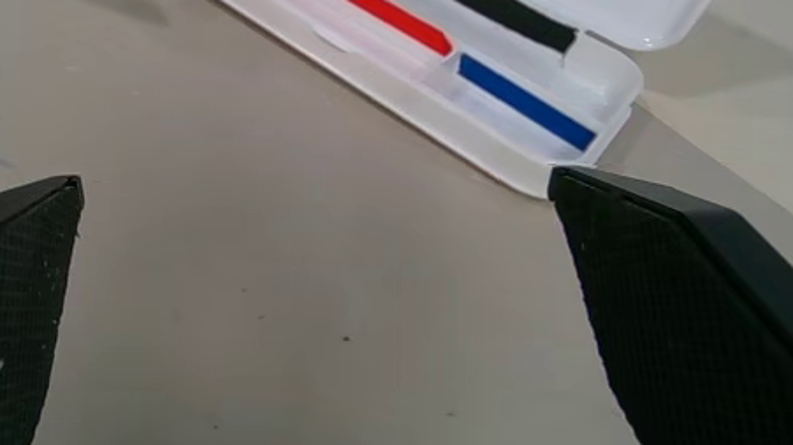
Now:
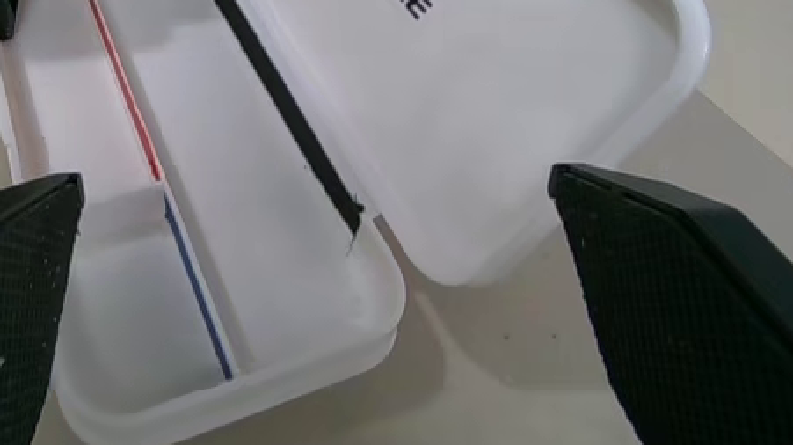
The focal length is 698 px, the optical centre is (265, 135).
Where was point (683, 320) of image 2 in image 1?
on the gripper
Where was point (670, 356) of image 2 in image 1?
on the gripper
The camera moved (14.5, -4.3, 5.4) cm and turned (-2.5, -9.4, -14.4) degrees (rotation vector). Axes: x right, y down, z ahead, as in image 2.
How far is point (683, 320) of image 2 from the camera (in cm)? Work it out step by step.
Match in image 1: it moves with the camera, so can't triangulate
Depth ≈ 7.1 cm
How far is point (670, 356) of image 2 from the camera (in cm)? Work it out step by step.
Match in image 1: it moves with the camera, so can't triangulate
Depth ≈ 7.3 cm
